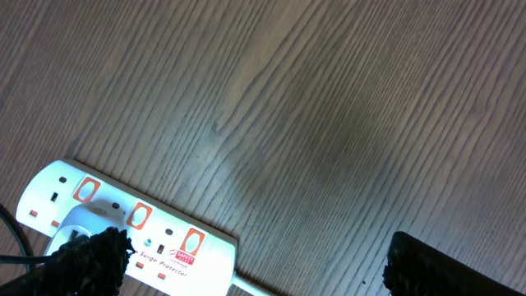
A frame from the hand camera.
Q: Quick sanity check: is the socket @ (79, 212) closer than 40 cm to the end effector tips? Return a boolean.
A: True
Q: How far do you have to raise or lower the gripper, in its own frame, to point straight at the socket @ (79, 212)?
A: Down 6.4 cm
